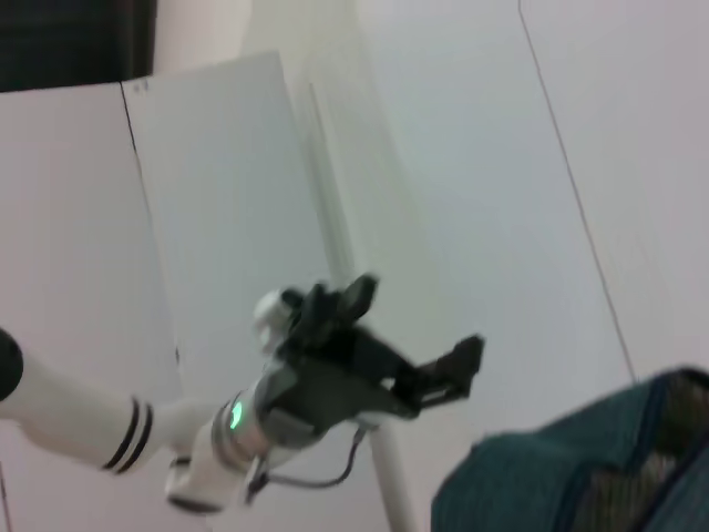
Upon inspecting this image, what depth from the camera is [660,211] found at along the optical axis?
0.636 meters

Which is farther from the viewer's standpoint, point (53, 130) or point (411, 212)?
point (53, 130)

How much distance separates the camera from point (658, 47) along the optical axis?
61.1 centimetres

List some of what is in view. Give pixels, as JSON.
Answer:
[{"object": "bag", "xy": [553, 481]}]

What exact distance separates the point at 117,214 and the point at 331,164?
1.591 feet

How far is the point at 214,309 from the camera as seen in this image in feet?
4.726

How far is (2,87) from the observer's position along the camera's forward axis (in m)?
3.917

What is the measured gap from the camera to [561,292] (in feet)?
2.549

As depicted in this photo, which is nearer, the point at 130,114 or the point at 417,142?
the point at 417,142

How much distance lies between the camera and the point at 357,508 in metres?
1.407

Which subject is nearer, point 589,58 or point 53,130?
point 589,58

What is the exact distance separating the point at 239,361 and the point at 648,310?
3.108 ft

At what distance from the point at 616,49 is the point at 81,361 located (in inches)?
46.62

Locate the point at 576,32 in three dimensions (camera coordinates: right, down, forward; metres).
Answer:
(0.221, -0.243, 0.697)

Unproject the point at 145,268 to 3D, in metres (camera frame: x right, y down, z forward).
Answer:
(-0.464, 0.001, 1.445)

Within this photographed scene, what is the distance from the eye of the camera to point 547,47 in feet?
2.421

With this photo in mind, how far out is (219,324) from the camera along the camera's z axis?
4.715 ft

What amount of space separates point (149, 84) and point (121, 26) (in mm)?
2399
